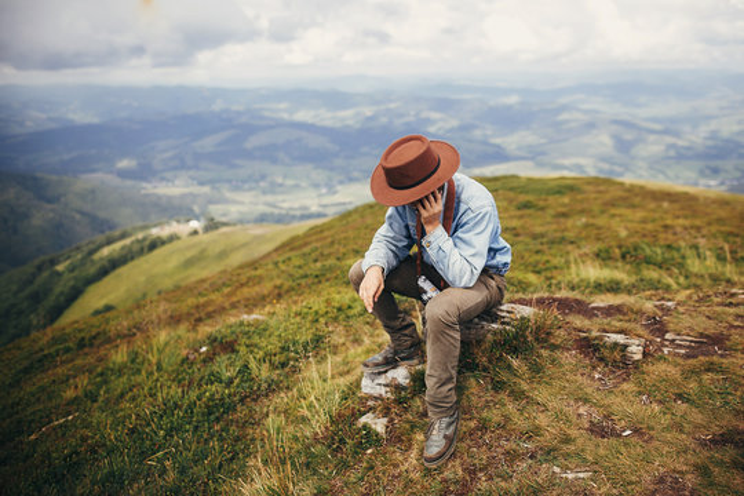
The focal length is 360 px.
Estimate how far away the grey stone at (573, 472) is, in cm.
319.3
